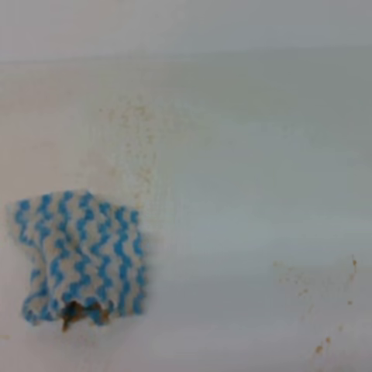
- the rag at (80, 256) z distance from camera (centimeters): 29
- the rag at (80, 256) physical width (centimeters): 7
